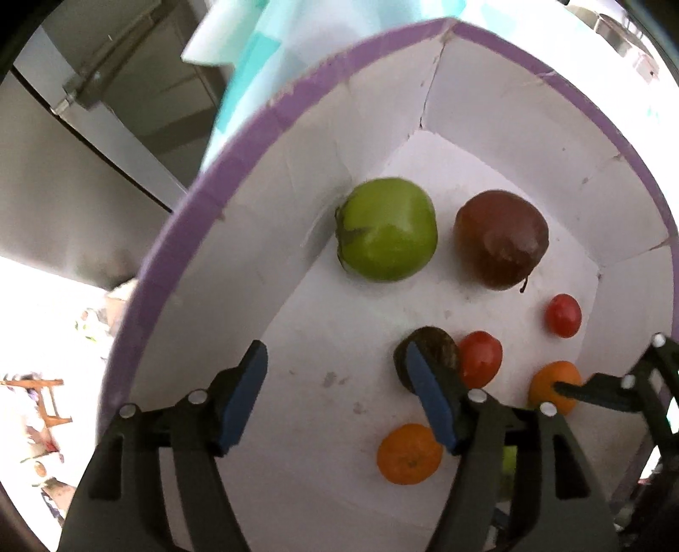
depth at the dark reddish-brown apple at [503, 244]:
13.9 centimetres.
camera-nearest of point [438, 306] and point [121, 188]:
Point [438, 306].
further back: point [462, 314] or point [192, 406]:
Point [462, 314].
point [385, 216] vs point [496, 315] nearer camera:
Point [385, 216].
